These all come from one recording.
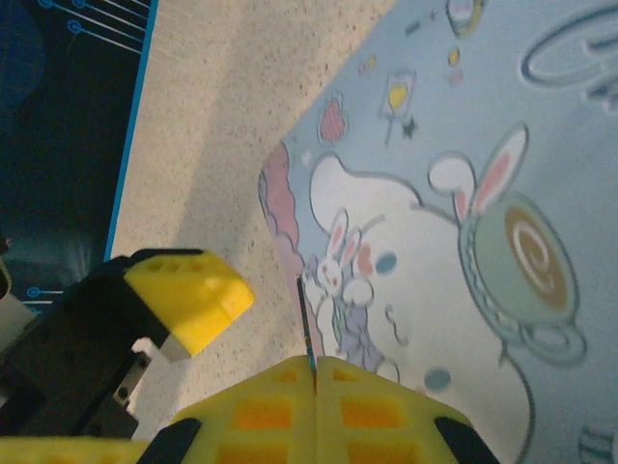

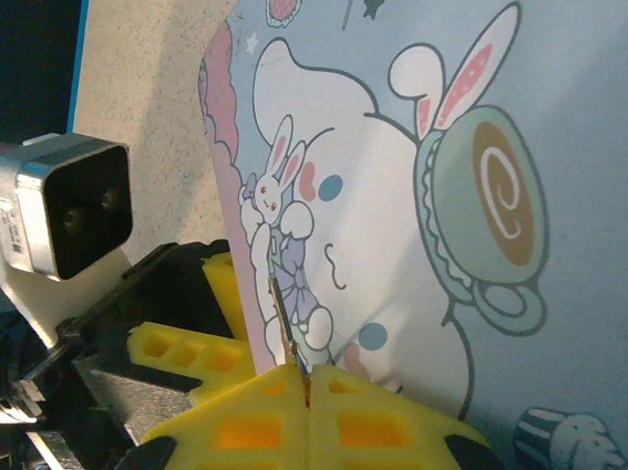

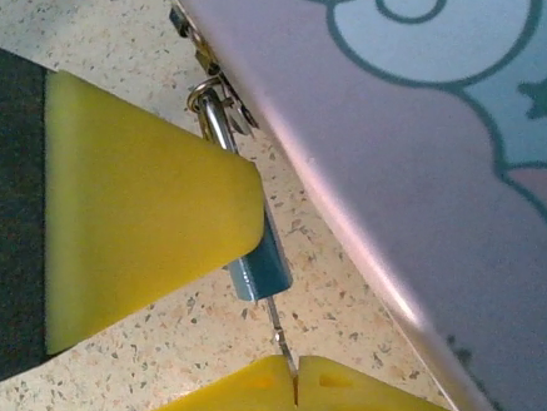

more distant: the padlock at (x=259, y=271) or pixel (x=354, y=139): The padlock at (x=259, y=271)
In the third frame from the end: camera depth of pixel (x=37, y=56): 21.8 in
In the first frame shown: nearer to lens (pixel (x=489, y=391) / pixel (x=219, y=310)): Pixel (x=489, y=391)
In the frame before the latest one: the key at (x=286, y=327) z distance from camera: 4.4 in
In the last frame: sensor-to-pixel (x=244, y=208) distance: 3.2 in
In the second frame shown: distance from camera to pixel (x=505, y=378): 2.8 in
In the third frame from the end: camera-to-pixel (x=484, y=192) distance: 3.6 in
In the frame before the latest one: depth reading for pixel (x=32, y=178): 5.0 in
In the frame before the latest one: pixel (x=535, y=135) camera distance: 2.7 in
